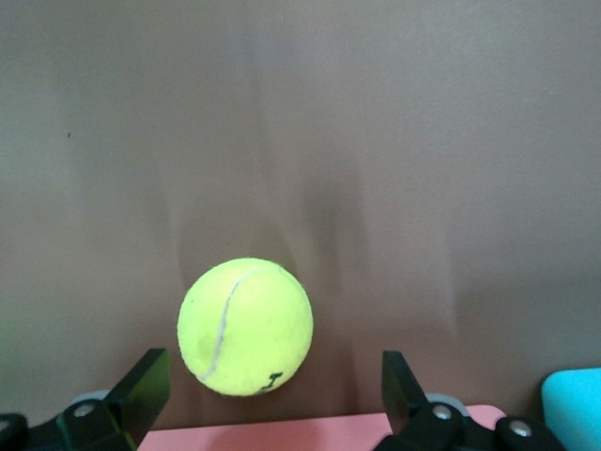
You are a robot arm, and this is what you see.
Query: Based on this wrist cam shot, is the tennis ball left of where the TCP is now? Return a boolean.
Result: True
Query: What's the vertical misalignment between the gripper heading and the tennis ball, seen in the wrist cam? A rough figure will do.
Result: 2 centimeters up.
Query: How far away does the tennis ball sit from the point where this was shot? A rough figure will do.
Result: 15 centimeters.
